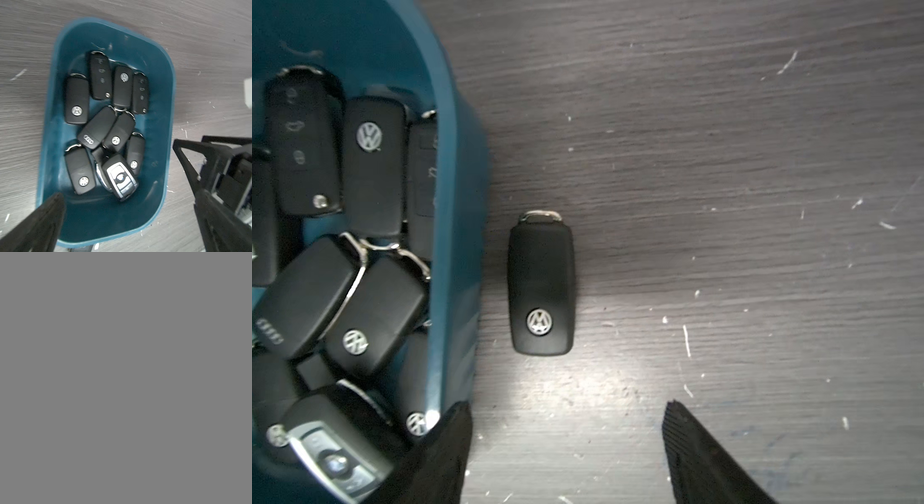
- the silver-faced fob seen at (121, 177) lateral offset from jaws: left 8mm
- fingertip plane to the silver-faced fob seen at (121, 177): 90mm
